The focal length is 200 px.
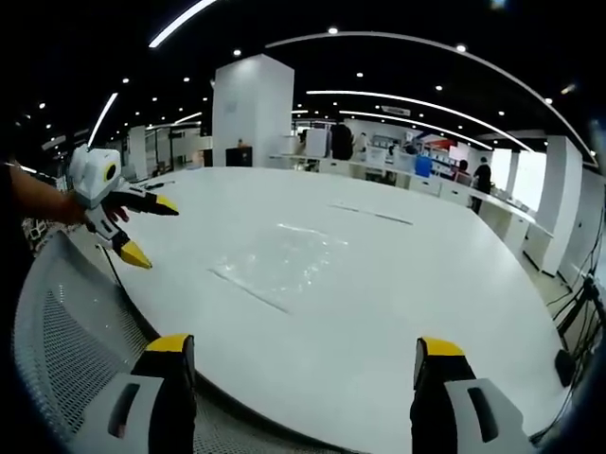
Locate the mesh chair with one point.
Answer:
[66,331]

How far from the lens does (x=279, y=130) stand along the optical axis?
2.684 meters

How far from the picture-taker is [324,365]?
177 millimetres

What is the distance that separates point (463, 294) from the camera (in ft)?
0.878

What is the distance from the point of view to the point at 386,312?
245mm

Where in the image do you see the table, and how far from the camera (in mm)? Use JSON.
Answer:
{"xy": [445, 274], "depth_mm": 323}

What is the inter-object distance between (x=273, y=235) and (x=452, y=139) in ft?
22.156

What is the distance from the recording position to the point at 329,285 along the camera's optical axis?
29.6 centimetres

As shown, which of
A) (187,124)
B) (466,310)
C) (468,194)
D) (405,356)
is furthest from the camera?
(187,124)

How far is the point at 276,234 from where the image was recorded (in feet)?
1.447

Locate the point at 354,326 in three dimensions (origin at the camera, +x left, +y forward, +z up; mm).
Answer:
(-62, 225, -104)

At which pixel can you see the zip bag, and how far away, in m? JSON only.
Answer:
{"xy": [279, 260], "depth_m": 0.347}

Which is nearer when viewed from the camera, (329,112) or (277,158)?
(277,158)

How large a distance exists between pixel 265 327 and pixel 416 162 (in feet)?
8.358

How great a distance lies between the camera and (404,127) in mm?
4595

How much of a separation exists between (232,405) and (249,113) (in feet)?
9.619

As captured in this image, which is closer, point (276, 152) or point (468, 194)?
point (468, 194)

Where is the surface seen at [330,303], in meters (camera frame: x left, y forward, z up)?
(-0.037, 0.262, -0.083)

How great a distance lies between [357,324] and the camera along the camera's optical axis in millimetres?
228

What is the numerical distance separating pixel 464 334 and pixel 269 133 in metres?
2.969
